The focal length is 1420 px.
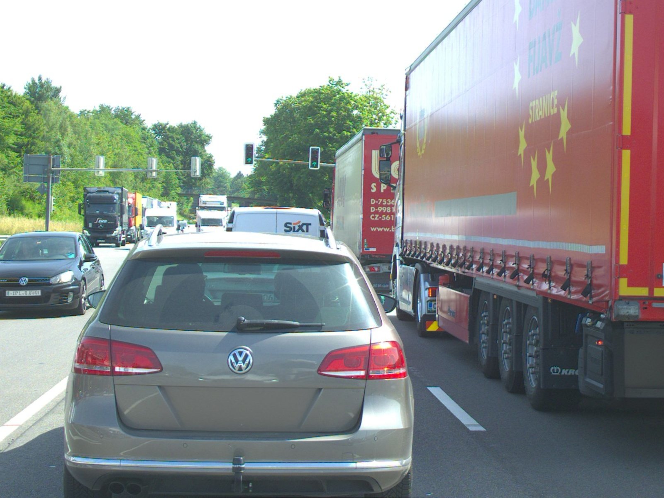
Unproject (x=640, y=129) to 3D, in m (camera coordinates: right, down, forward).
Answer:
(1.89, -0.73, 8.74)

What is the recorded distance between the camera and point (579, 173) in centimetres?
1015

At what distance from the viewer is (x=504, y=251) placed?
13.5 m

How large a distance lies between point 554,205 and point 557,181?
0.67 ft

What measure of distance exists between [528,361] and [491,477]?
3765 millimetres

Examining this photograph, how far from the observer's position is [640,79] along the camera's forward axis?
876 centimetres

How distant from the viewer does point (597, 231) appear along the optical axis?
965 centimetres

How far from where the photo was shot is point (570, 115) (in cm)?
1050

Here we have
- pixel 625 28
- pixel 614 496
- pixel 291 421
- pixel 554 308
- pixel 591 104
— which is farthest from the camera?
pixel 554 308

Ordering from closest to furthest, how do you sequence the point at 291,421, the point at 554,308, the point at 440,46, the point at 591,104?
the point at 291,421 → the point at 591,104 → the point at 554,308 → the point at 440,46

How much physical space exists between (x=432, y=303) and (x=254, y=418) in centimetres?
1404

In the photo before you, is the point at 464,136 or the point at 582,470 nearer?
the point at 582,470

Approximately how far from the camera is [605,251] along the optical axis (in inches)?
367

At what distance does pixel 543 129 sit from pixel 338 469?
19.4ft

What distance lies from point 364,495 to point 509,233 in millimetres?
7070

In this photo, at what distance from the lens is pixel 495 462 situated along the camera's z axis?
9.35 m

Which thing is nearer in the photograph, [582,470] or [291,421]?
[291,421]

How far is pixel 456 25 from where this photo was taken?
56.4ft

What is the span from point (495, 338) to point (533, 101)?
11.0 feet

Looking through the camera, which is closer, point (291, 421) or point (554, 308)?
point (291, 421)

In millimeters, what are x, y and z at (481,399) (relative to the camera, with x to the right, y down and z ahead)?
(1354, 1351, 12921)

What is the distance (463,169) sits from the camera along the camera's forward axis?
54.6ft

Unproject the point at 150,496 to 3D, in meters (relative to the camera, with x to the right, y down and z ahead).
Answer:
(-0.87, 1.17, 6.76)
